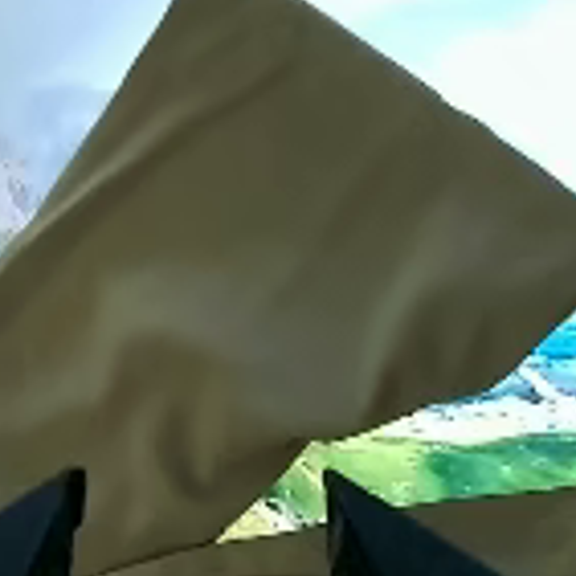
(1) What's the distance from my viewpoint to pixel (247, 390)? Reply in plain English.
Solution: About 442 mm from the camera.
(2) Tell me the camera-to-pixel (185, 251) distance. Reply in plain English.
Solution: 471 mm, roughly.
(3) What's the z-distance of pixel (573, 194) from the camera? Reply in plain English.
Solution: Approximately 419 mm.
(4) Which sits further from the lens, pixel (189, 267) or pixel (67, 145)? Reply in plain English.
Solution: Pixel (67, 145).
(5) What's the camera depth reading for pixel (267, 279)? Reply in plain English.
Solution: Close to 455 mm.
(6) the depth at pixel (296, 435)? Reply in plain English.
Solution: 436 mm or so.
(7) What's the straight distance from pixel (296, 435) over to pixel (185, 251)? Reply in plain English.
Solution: Close to 109 mm.
